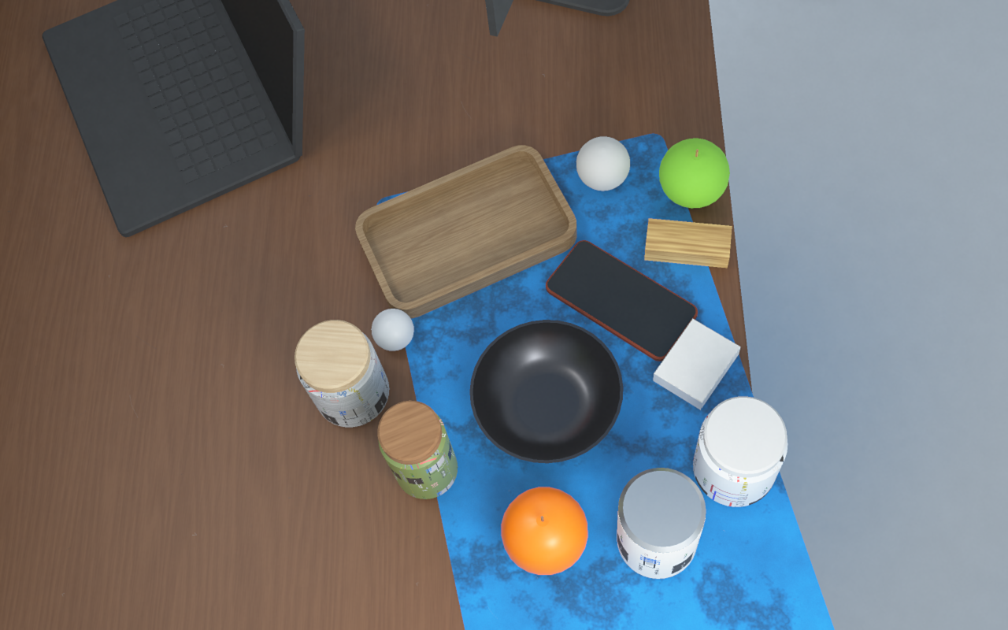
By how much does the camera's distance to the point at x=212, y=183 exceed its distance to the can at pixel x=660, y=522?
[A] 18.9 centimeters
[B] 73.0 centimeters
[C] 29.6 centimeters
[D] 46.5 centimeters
C
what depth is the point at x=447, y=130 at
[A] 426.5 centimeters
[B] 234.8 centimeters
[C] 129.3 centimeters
C
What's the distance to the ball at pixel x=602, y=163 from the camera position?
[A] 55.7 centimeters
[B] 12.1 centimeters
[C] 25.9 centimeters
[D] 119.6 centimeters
D
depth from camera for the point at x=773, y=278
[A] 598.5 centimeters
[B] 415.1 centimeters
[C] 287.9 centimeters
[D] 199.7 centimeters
D
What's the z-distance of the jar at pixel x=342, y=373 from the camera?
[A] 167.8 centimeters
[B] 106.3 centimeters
B
